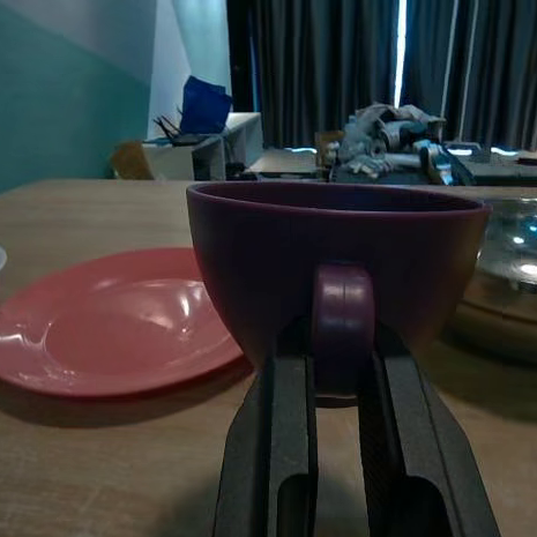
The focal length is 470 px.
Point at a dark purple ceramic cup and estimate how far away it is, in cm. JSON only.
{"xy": [266, 237], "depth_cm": 11.0}
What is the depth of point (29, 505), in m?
0.184
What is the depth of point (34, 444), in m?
0.215
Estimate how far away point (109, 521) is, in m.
0.177
